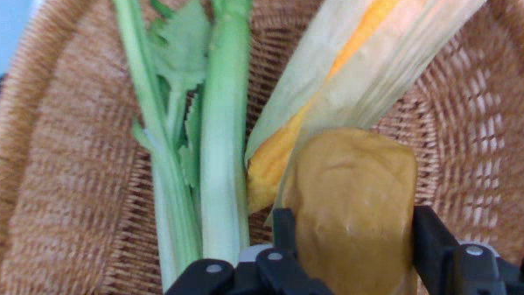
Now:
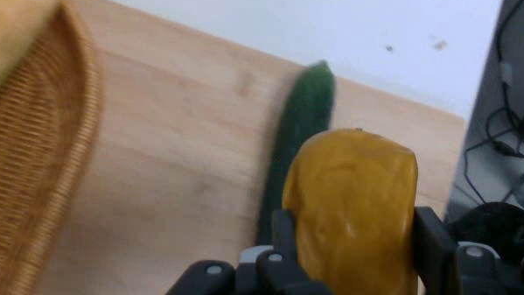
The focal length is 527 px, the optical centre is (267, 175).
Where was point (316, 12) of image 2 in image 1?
out of view
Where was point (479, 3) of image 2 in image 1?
out of view
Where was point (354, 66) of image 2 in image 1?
out of view
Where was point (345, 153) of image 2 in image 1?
moved
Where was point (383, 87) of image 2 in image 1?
out of view
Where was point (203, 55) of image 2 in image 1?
out of view
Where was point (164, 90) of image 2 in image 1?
out of view
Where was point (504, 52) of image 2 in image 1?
out of view
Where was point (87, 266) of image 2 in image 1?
out of view
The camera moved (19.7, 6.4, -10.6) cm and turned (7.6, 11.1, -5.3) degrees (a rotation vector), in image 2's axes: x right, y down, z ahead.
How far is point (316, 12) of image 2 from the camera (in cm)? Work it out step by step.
Match in image 1: out of view, so can't triangulate
Depth by eye: about 48.0 cm
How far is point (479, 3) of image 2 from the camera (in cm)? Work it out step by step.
Match in image 1: out of view, so can't triangulate
Depth by eye: about 50.0 cm
